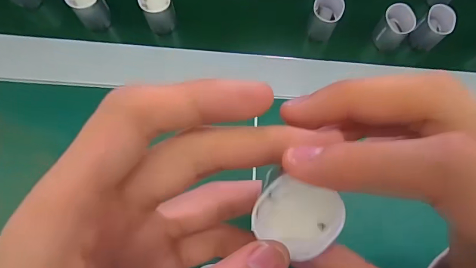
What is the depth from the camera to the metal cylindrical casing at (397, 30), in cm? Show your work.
Edge pixels: (410, 7), (375, 47)
Actual size parallel to the image plane ≈ 5.3 cm
Size in the image = √((410 − 375)² + (47 − 7)²) = 53 px
Focal length ≈ 340 px
Depth = focal length × actual size ÷ size in the image = 340 × 5.3 ÷ 53 = 34.0 cm
